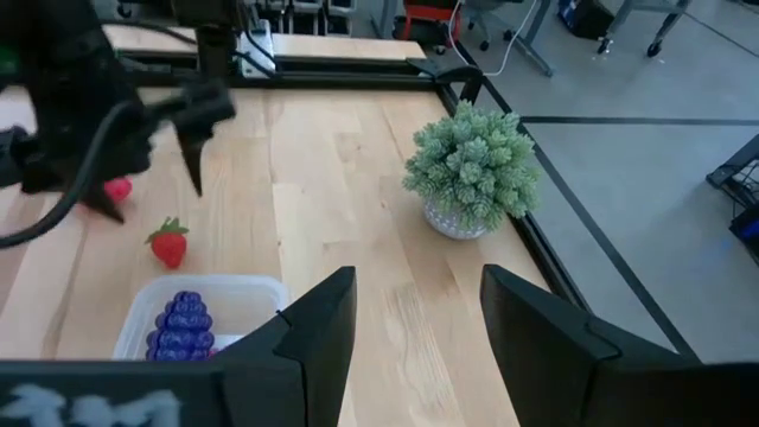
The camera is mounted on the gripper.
* **the strawberry at (167, 241) left-right offset (cm):** 21.6 left
